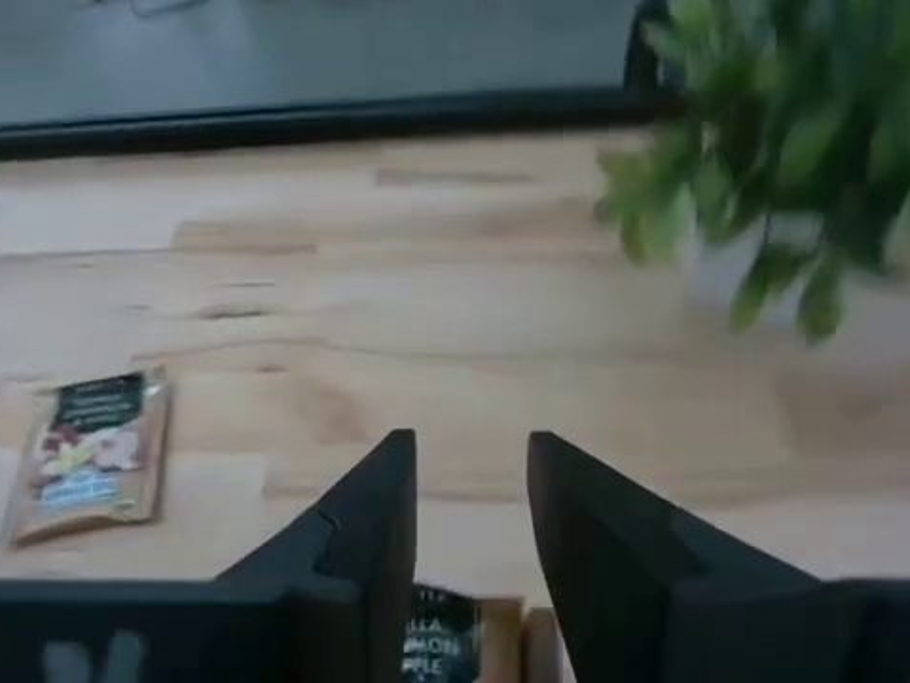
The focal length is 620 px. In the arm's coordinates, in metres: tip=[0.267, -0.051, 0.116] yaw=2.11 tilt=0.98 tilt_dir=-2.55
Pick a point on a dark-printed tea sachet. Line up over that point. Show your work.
Dark-printed tea sachet: pixel (431, 638)
Going straight down, the gripper lands at: (470, 619)
Error right in the image ≈ -0.011 m
Error up in the image ≈ -0.018 m
Image right, in the arm's axes = (cos(yaw), sin(yaw)) = (cos(2.11), sin(2.11)) = (-0.513, 0.858)
Image up, in the arm's axes = (-sin(yaw), cos(yaw)) = (-0.858, -0.513)
Move = error right · image right + error up · image up = -0.011 · (-0.513, 0.858) + (-0.018) · (-0.858, -0.513) = (0.021, 0.000) m
Target = tip + move = (0.267, -0.051) + (0.021, 0.000) = (0.288, -0.051) m
Distance to move = √(0.021² + 0.000²) = 0.021 m
Already lined up (within 0.02 m)? 0.021 ≥ 0.02, so no
